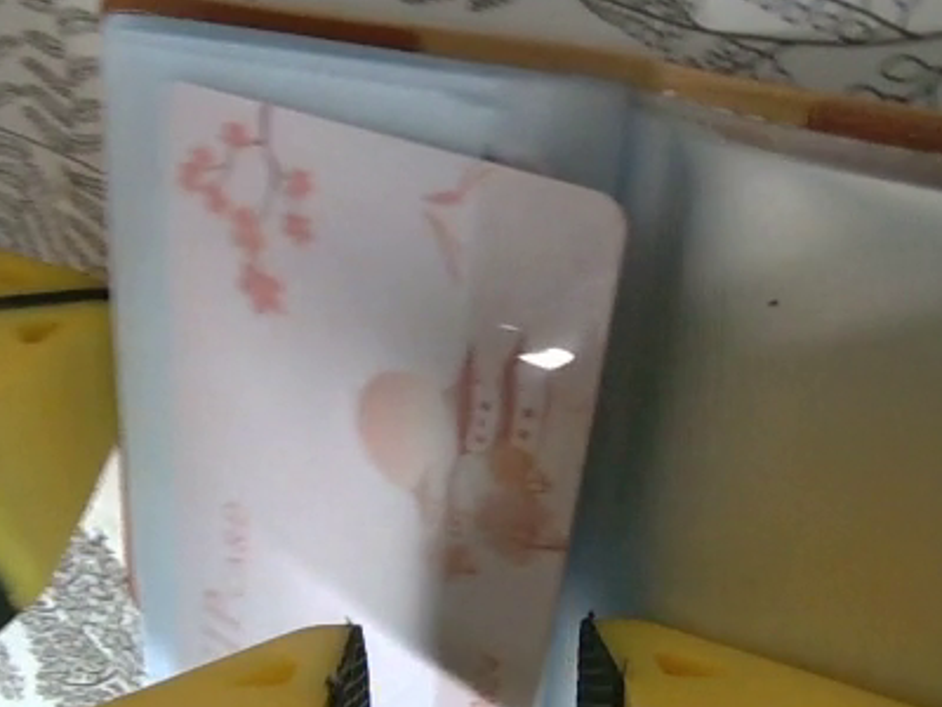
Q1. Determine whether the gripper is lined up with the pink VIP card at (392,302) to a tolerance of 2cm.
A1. No.

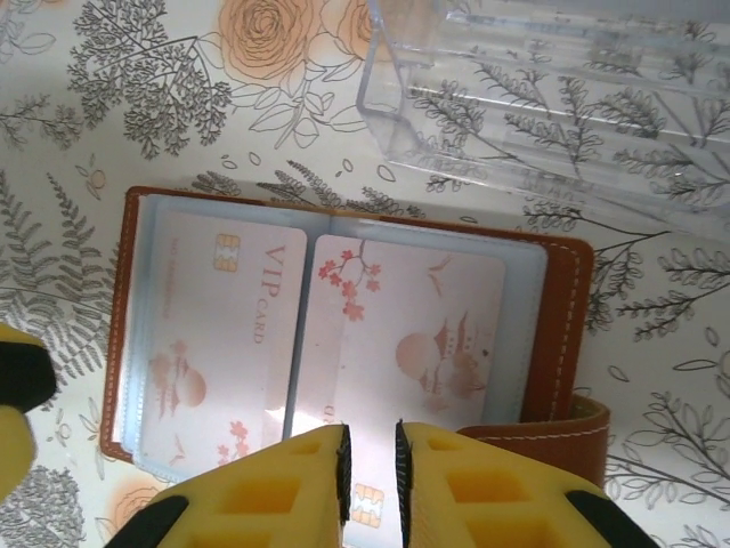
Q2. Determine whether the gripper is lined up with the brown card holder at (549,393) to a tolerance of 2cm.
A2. No.

